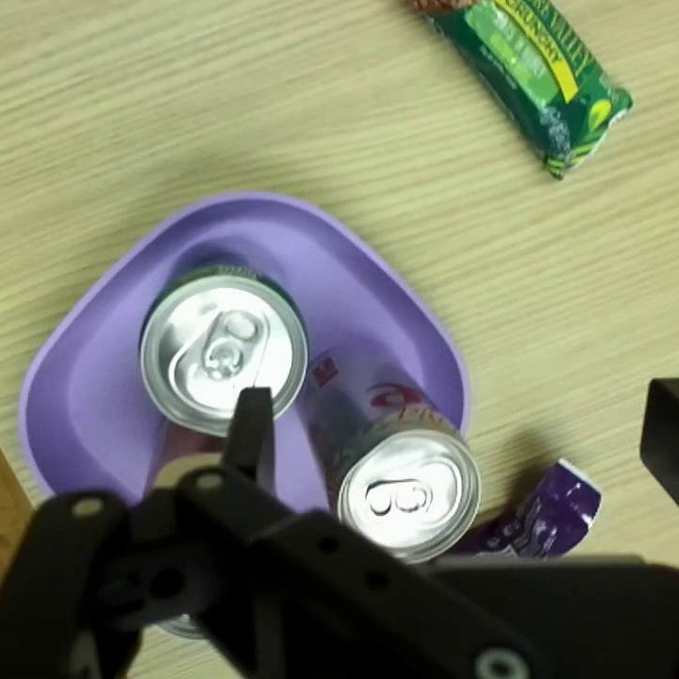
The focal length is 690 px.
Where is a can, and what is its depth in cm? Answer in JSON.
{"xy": [392, 451], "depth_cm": 24.4}
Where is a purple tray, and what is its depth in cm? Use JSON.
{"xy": [91, 421], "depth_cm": 33.1}
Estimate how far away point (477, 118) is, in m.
0.32
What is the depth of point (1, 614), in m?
0.09
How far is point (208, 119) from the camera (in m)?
0.30
